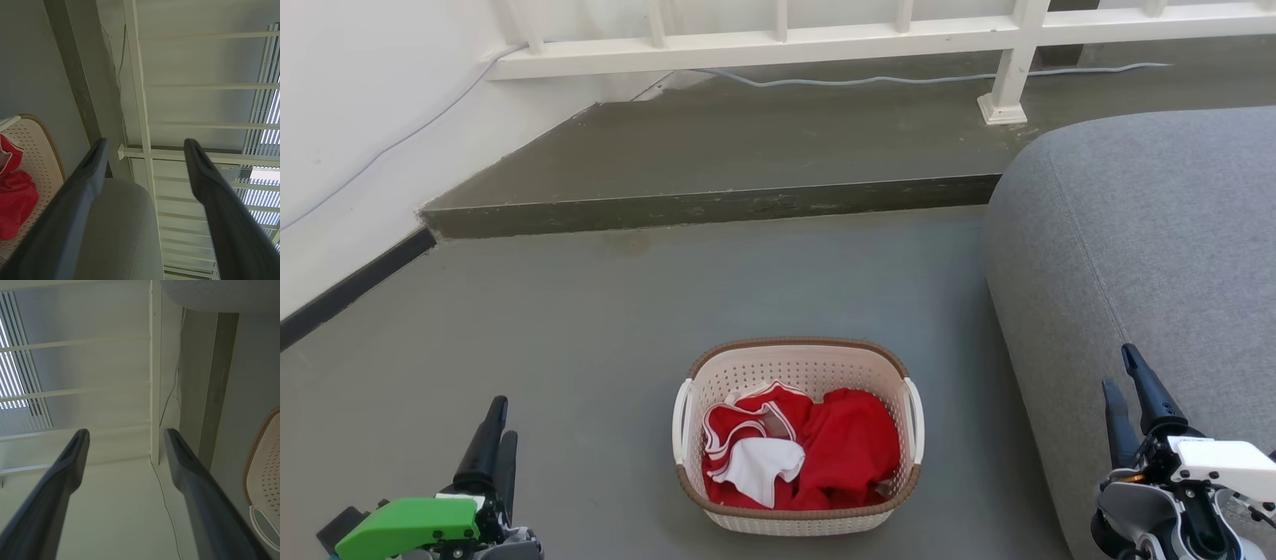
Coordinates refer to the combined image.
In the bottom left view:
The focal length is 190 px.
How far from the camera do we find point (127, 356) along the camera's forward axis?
0.992m

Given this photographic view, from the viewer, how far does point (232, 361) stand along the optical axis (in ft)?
2.260

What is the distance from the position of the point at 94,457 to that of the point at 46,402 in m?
0.393

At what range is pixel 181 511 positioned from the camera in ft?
3.263

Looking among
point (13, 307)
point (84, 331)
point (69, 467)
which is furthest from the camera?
point (84, 331)

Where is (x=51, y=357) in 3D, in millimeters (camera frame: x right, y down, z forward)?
(-438, -313, 900)

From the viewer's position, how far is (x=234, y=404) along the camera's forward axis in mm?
706

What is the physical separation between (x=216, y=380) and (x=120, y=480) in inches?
26.12

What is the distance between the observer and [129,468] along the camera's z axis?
1.025 m

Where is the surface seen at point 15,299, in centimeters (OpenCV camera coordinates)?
(-47.1, -45.7, 65.6)

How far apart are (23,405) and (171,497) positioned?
883 mm

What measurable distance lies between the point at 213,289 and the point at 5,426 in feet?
3.447

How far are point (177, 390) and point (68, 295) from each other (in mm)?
702

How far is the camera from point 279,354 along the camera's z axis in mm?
507

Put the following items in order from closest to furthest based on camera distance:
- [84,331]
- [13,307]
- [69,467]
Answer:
[69,467]
[13,307]
[84,331]

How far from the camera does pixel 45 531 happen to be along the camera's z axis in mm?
55

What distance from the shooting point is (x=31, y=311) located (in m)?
0.770

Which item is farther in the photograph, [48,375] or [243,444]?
[48,375]

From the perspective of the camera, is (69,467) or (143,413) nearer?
(69,467)

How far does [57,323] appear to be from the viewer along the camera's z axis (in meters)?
0.840

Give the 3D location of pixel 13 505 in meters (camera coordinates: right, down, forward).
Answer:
(-0.647, 0.443, 0.904)

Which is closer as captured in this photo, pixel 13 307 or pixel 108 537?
pixel 13 307

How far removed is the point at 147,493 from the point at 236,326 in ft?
2.701
